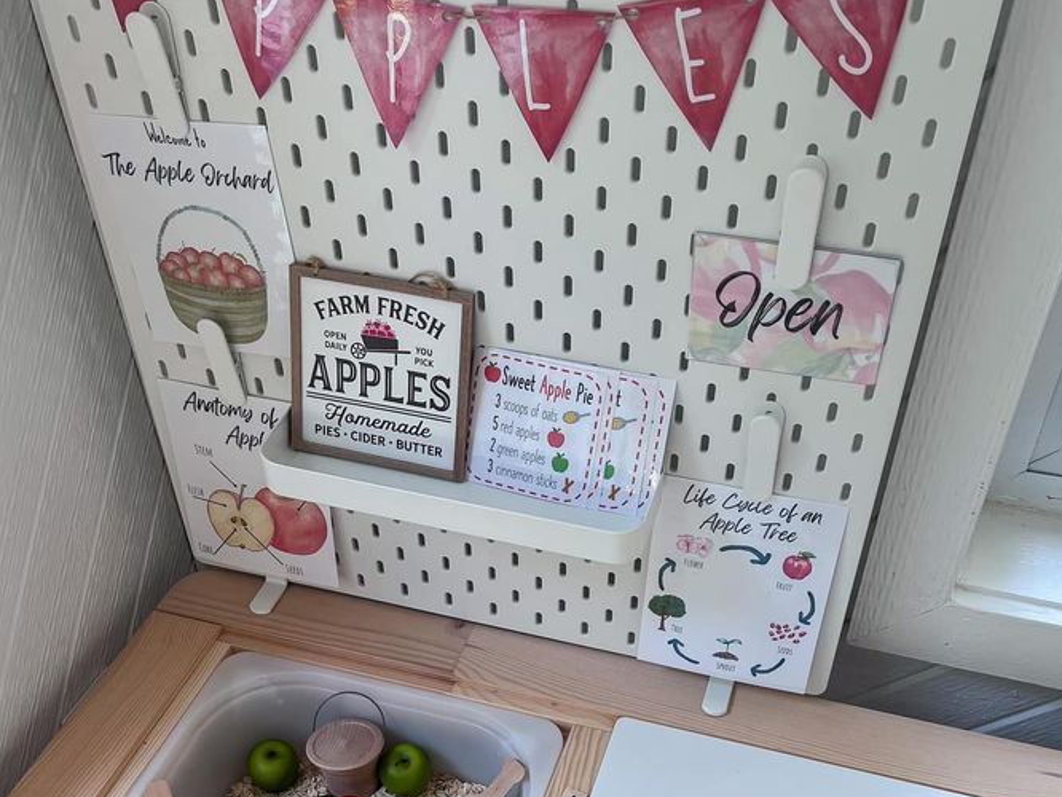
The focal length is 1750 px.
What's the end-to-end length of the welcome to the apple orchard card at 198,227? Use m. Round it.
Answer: Probably 0.2 meters.
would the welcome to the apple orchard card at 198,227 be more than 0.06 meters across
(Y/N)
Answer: Y
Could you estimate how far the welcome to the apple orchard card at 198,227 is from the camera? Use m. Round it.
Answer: It's 1.3 meters away.
